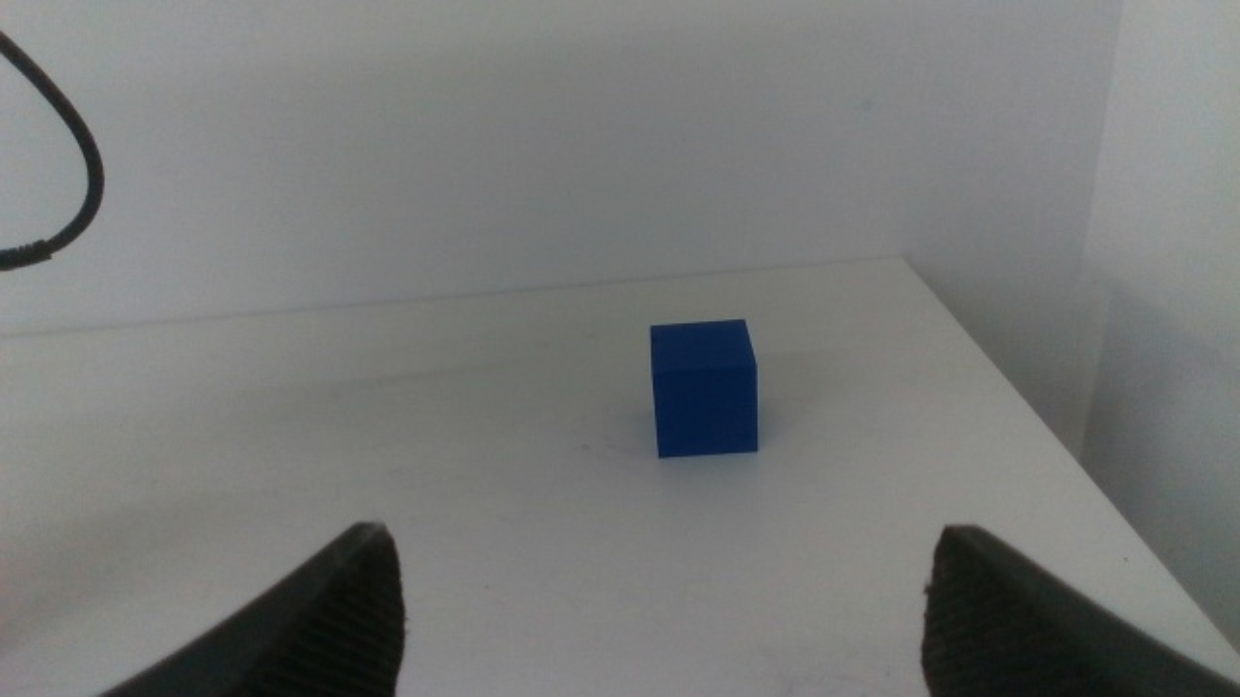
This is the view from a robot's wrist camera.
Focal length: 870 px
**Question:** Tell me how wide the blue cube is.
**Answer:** 50 millimeters

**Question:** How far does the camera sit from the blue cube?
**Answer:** 426 millimeters

